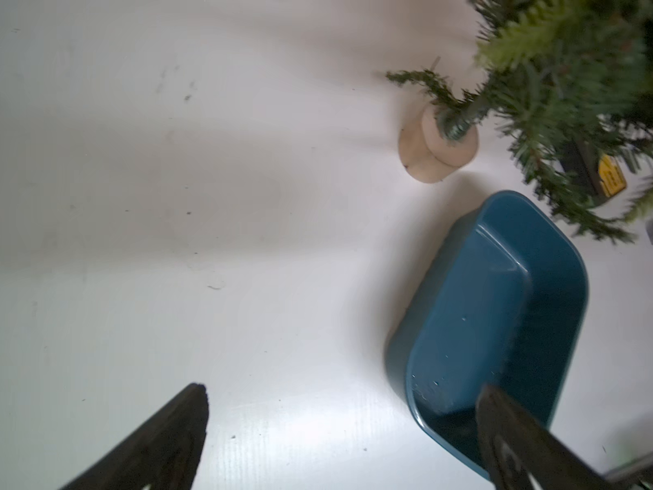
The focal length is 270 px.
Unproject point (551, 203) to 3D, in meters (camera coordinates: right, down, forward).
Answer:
(0.167, -0.029, 0.191)

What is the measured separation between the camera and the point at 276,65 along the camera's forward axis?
0.30m

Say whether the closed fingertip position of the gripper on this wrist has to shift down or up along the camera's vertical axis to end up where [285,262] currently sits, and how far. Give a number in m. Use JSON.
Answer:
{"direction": "up", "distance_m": 0.034}

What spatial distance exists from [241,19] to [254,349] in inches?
12.59

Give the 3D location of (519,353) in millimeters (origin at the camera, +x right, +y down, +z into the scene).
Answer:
(229, 120, 309)

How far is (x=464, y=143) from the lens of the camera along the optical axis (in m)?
0.29

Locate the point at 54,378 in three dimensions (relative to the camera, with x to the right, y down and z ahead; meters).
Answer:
(-0.204, 0.094, 0.218)

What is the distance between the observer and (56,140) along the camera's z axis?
0.24 m

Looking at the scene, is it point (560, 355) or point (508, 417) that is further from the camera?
point (560, 355)

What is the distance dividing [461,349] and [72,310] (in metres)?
0.37

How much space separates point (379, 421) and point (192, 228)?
252mm

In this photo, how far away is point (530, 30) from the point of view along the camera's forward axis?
10.9 centimetres

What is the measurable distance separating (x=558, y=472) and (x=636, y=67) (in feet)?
0.49

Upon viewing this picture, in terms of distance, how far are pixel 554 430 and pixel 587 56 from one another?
0.40 meters

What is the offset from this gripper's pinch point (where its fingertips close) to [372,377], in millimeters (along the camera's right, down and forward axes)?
(42, 76, 181)

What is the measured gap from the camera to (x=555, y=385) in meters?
0.26

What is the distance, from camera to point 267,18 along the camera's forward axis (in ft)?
1.01

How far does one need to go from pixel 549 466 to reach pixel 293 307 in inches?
8.83

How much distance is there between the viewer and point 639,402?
1.204 ft

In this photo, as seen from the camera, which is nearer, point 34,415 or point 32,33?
point 34,415

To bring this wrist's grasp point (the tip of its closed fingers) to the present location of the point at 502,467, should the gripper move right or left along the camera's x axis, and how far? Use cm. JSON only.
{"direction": "right", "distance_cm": 4.6}

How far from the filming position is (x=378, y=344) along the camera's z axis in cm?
28.3

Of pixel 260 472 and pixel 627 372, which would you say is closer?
pixel 260 472

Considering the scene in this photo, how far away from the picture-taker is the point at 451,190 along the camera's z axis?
33.6cm

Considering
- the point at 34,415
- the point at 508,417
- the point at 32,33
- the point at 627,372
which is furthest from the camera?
the point at 627,372

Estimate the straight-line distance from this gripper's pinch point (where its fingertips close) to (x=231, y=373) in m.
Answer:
0.18

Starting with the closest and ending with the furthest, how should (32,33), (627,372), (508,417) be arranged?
(508,417), (32,33), (627,372)
